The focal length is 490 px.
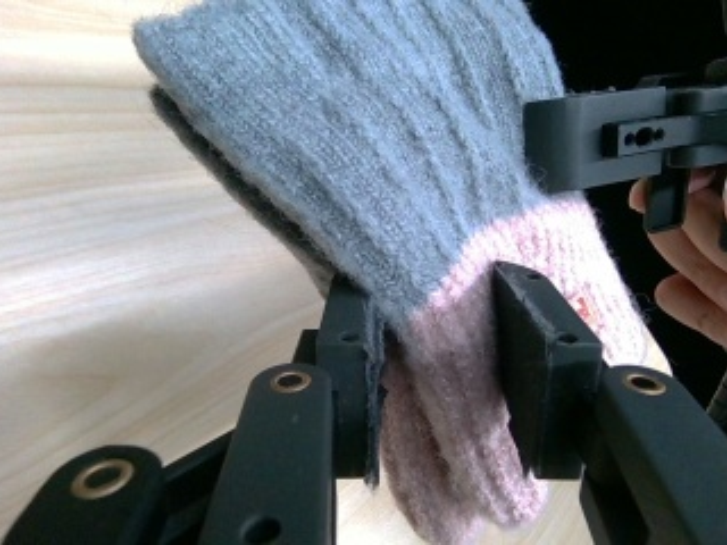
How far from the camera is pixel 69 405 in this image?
0.179 meters

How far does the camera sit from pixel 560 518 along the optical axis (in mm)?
292

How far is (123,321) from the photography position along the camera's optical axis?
202 millimetres

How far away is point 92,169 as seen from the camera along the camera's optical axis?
0.223 m

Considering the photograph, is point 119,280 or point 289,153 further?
point 119,280

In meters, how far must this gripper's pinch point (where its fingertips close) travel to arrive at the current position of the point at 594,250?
0.042

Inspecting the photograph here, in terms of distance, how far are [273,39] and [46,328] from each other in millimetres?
155

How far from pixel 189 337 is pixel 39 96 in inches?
4.94

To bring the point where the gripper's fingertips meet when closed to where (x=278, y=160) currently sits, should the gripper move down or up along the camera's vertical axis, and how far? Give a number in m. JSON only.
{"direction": "up", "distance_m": 0.026}

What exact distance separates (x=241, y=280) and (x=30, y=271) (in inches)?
3.27

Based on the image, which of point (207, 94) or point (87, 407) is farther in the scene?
point (87, 407)

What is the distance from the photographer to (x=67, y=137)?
0.223 meters

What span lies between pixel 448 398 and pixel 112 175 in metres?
0.200

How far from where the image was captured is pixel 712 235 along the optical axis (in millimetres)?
168

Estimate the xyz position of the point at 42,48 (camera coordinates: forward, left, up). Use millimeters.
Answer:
(235, 148, 103)

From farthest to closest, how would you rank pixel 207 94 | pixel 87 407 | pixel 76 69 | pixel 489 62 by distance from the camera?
1. pixel 76 69
2. pixel 87 407
3. pixel 489 62
4. pixel 207 94

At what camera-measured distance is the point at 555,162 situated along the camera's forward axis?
12.2cm

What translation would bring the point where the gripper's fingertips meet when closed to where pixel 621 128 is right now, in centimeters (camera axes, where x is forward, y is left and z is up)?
(0.7, -4.8, 4.4)

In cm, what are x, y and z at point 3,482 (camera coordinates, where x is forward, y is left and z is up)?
(16.0, 11.2, -6.6)

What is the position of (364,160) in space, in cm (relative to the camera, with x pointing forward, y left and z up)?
(8.6, 0.0, 2.0)

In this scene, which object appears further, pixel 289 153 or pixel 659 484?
pixel 289 153

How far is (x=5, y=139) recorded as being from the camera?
0.680 ft

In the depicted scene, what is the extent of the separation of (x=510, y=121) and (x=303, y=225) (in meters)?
0.061

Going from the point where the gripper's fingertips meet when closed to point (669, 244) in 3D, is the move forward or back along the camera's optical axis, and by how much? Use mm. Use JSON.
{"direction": "forward", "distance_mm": 78}

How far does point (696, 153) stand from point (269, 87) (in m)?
0.115

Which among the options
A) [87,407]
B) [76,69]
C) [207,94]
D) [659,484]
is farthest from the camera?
[76,69]

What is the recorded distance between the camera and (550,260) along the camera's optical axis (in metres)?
0.107
